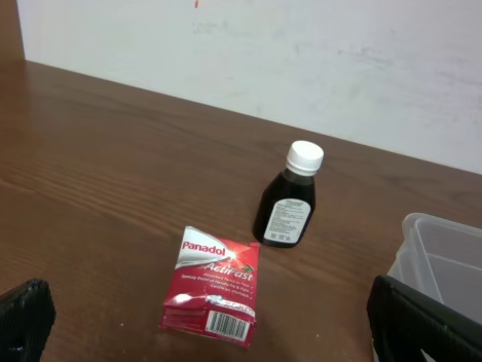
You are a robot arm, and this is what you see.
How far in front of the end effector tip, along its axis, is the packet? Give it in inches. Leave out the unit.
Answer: 4.6
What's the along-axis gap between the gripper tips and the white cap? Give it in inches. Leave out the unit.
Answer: 7.8
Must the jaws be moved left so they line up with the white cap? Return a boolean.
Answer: false
